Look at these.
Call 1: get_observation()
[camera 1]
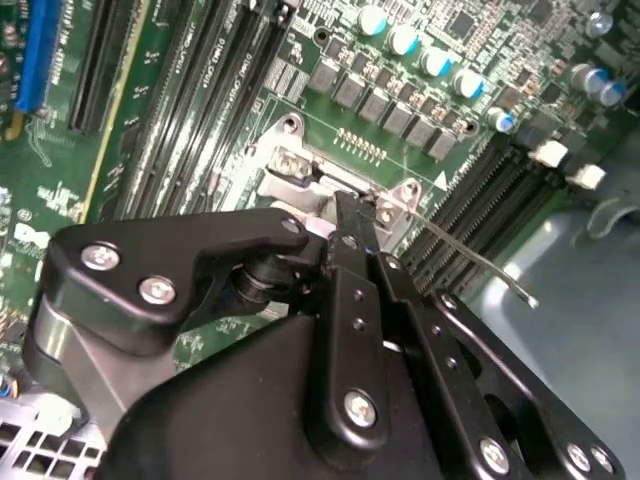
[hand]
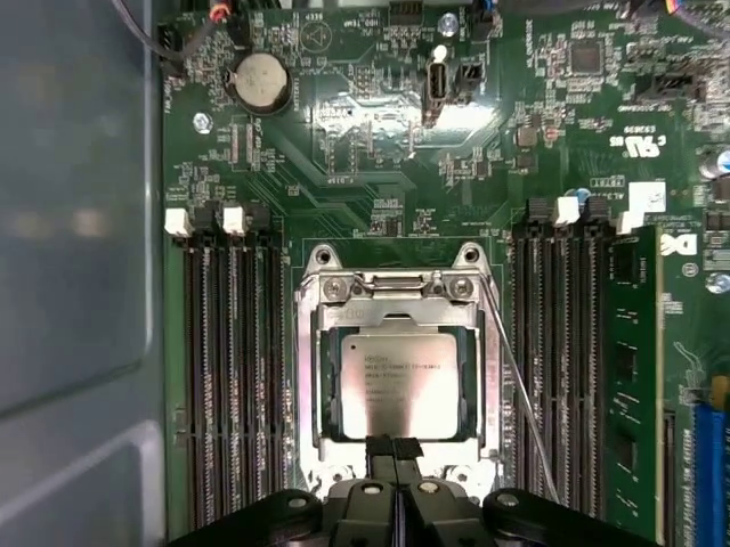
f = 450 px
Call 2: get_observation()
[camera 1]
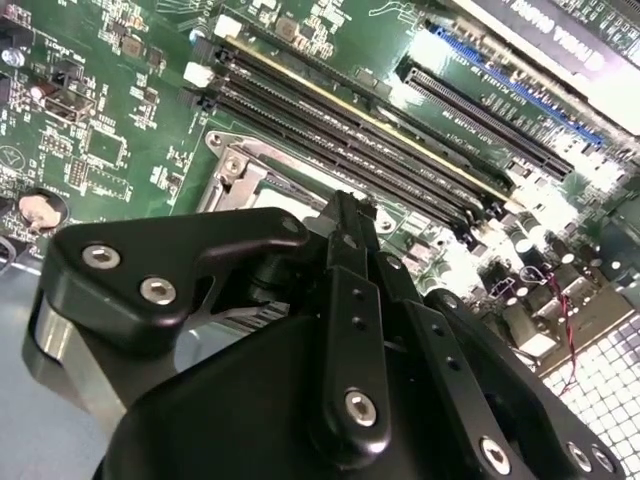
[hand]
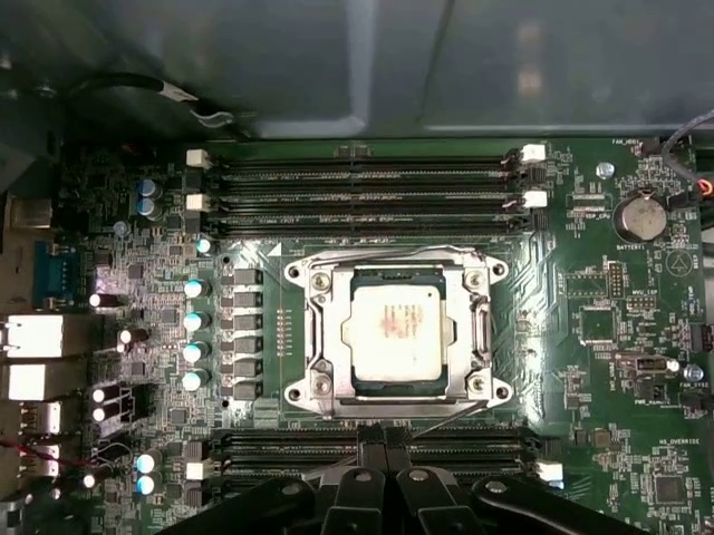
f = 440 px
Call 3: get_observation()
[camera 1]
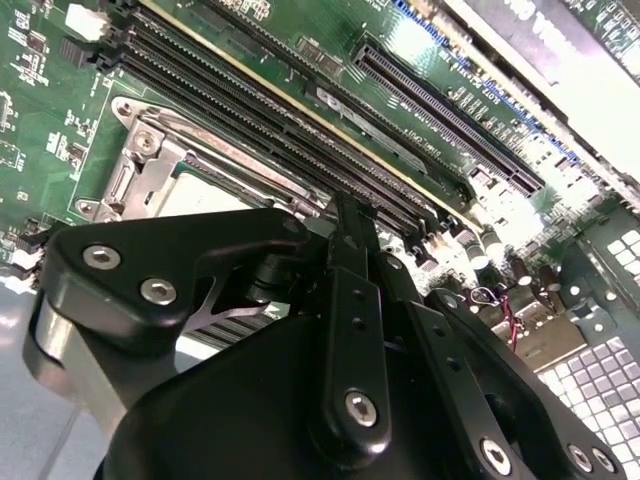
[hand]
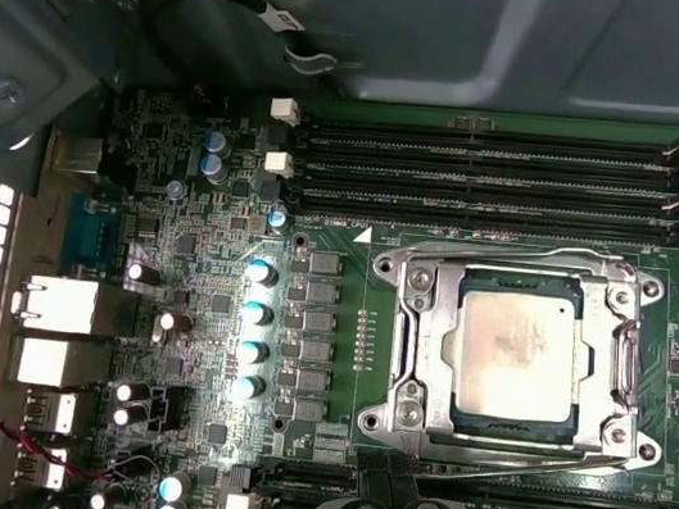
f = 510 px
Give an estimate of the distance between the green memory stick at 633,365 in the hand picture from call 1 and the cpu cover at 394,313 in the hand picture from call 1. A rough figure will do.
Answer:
About 8 centimeters
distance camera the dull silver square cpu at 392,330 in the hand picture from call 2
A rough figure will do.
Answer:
About 19 centimeters
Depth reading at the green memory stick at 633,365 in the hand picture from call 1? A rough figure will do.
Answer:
About 15 centimeters
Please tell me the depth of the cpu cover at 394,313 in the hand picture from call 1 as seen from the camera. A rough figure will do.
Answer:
About 16 centimeters
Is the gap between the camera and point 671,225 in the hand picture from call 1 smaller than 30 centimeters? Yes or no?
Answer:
Yes
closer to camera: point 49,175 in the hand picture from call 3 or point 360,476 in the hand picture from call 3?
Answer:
Point 360,476 in the hand picture from call 3
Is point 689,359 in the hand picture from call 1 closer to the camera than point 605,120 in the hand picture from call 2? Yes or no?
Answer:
Yes
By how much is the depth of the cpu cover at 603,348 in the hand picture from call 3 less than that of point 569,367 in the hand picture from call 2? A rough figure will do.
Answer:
3 centimeters
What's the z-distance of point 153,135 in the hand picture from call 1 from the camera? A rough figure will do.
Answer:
About 17 centimeters
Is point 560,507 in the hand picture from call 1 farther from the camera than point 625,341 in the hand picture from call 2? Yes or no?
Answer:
No
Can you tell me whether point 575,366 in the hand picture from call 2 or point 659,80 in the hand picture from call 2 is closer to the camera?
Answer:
Point 659,80 in the hand picture from call 2
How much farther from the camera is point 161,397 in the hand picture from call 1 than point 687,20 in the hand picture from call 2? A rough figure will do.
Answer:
5 centimeters
